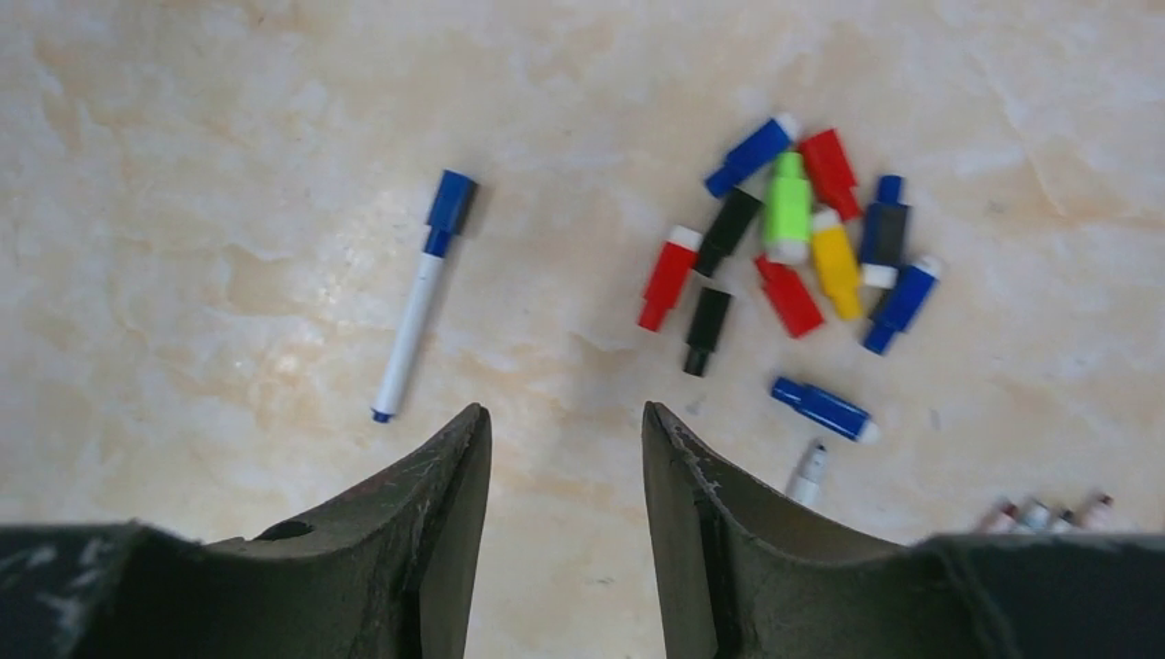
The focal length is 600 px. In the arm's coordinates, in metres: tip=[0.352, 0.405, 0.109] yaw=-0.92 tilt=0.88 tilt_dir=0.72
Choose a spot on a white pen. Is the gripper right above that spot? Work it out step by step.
White pen: at (455, 192)
Going straight down, the gripper lands at: (591, 386)
Gap right in the image ≈ -0.051 m
Gap up in the image ≈ 0.075 m
Image right, in the arm's axes = (cos(yaw), sin(yaw)) = (cos(-0.92), sin(-0.92)) = (0.606, -0.796)
Image up, in the arm's axes = (-sin(yaw), cos(yaw)) = (0.796, 0.606)
Move = gap right * image right + gap up * image up = -0.051 * (0.606, -0.796) + 0.075 * (0.796, 0.606) = (0.029, 0.086) m
Target = tip + move = (0.352, 0.405) + (0.029, 0.086) = (0.381, 0.491) m
Distance to move = sqrt(0.029^2 + 0.086^2) = 0.091 m
Lined up (within 0.02 m)? 0.091 >= 0.02, so no
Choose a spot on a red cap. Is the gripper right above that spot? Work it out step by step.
Red cap: at (786, 291)
Going straight down, the gripper lands at: (591, 386)
Gap right in the image ≈ 0.073 m
Gap up in the image ≈ 0.036 m
Image right, in the arm's axes = (cos(yaw), sin(yaw)) = (cos(-0.92), sin(-0.92)) = (0.606, -0.796)
Image up, in the arm's axes = (-sin(yaw), cos(yaw)) = (0.796, 0.606)
Move = gap right * image right + gap up * image up = 0.073 * (0.606, -0.796) + 0.036 * (0.796, 0.606) = (0.073, -0.036) m
Target = tip + move = (0.352, 0.405) + (0.073, -0.036) = (0.425, 0.369) m
Distance to move = sqrt(0.073^2 + (-0.036)^2) = 0.081 m
Lined up (within 0.02 m)? 0.081 >= 0.02, so no
